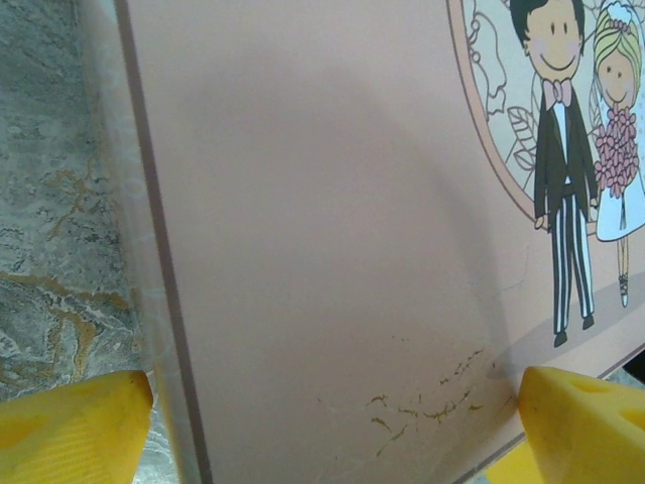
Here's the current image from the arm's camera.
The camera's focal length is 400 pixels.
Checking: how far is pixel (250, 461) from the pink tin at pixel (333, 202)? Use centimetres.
4.7
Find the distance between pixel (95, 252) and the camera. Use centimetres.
12.0
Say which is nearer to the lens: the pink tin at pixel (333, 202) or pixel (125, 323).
pink tin at pixel (333, 202)
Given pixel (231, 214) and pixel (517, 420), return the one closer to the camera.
pixel (231, 214)
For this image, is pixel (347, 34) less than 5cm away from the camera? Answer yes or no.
no
